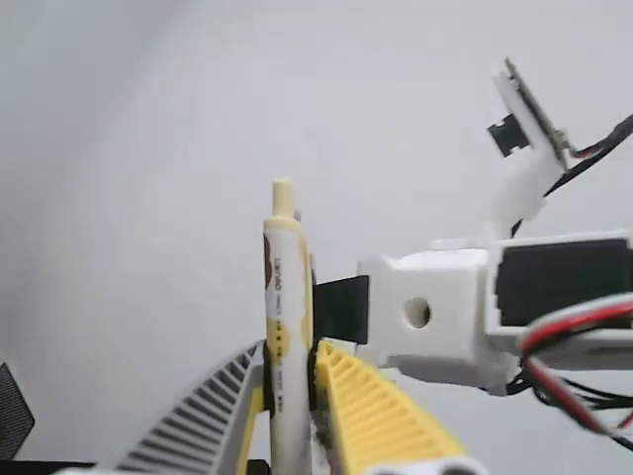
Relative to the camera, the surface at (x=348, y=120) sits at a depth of 0.92 m.
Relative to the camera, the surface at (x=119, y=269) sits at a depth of 1.14 m.
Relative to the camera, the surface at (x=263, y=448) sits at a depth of 0.75 m.
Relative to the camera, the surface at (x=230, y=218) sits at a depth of 1.00 m.
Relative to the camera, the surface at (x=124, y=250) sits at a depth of 1.15 m.
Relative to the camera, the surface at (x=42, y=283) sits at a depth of 1.29 m.
